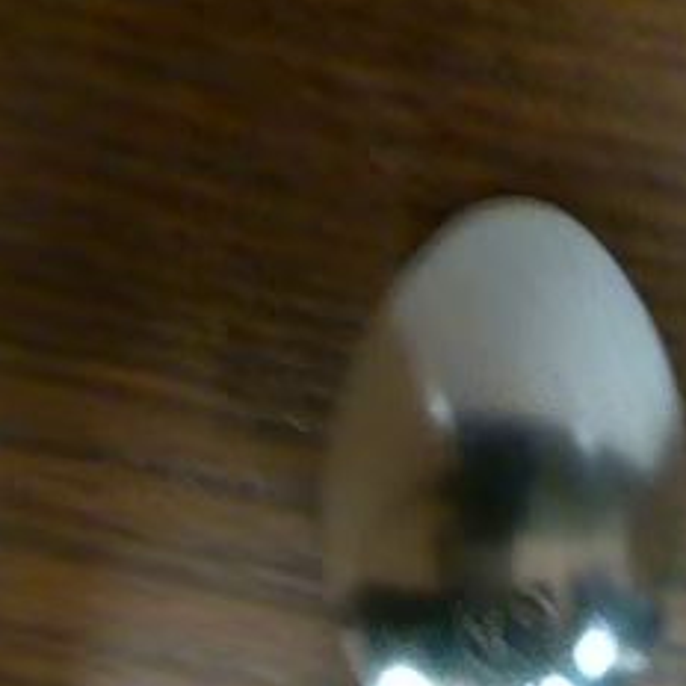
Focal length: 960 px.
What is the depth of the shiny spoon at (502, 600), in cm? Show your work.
Physical size ≈ 2.6 cm
Edges: (332, 600), (657, 600)
Apparent size = 657 - 332 = 325 px
Distance = focal length × physical size / apparent size = 960 × 2.6 / 325 = 7.7 cm
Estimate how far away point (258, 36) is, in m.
0.07
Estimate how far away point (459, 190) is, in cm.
7.0
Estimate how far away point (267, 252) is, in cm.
7.2
